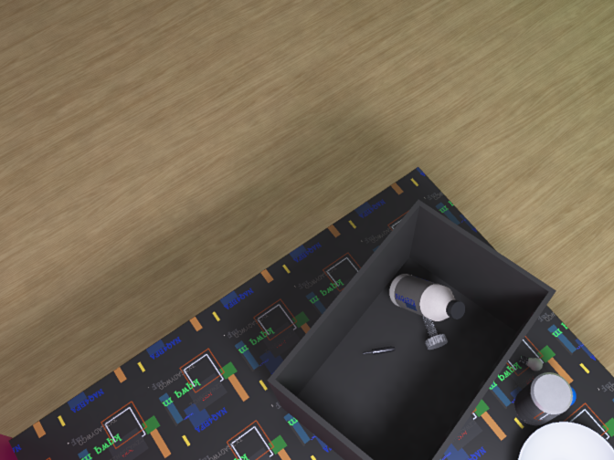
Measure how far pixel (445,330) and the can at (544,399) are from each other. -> 230 millimeters
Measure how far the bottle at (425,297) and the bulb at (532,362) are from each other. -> 239 millimeters
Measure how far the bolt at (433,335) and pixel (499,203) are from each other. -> 958 millimeters
